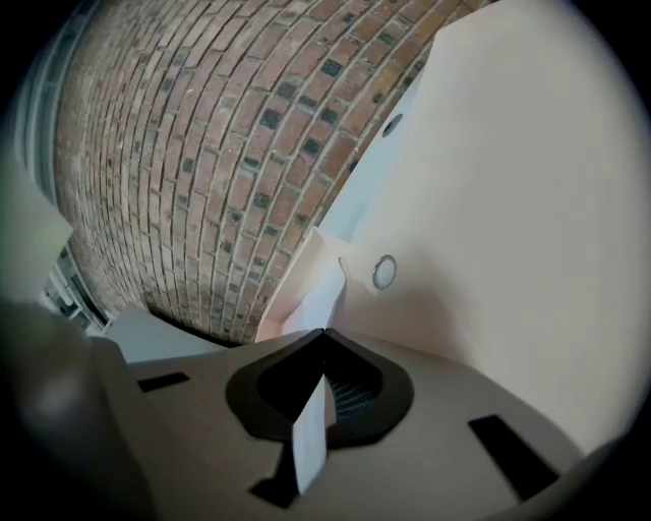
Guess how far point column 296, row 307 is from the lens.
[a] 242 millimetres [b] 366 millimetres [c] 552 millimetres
[a]
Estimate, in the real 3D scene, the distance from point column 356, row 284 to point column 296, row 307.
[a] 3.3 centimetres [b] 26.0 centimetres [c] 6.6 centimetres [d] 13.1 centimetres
[d]
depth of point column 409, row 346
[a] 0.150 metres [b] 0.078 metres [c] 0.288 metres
[b]
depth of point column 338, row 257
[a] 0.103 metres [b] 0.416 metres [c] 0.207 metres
[c]
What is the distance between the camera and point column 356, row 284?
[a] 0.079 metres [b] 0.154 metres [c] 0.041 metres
[b]
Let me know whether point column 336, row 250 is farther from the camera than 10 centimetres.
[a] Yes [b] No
[a]
